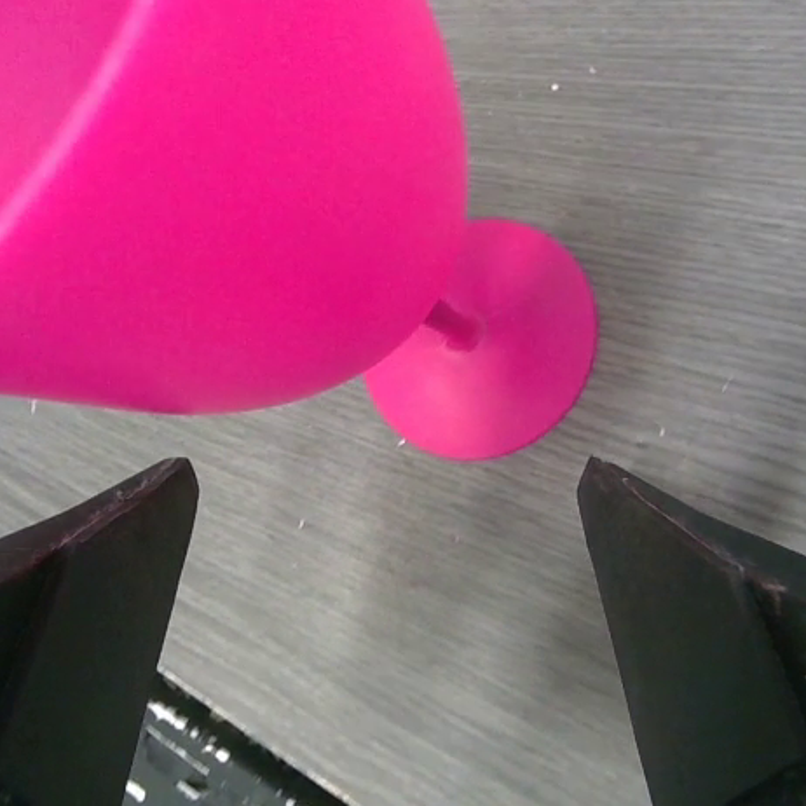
* **claw tip to the thin stem @ (461, 330) distance:** 5.7 cm
